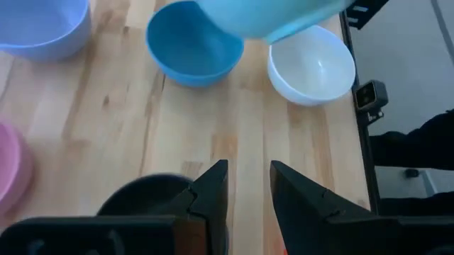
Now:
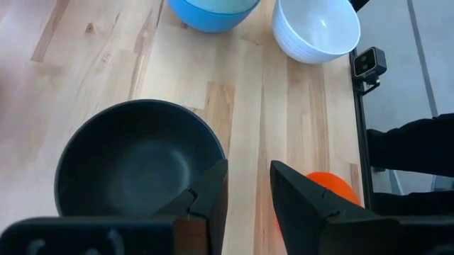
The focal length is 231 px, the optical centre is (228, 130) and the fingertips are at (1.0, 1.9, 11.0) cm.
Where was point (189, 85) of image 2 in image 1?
[195, 140]
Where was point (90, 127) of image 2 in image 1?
[115, 198]
